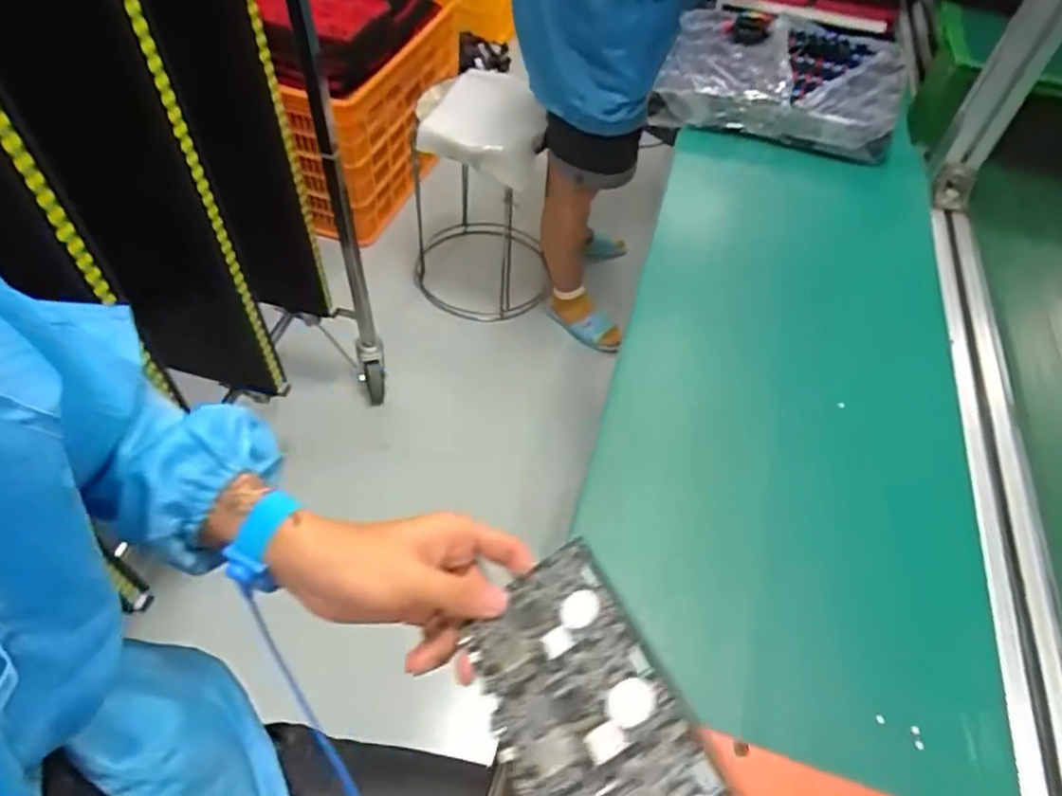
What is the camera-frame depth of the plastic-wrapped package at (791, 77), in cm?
89.5
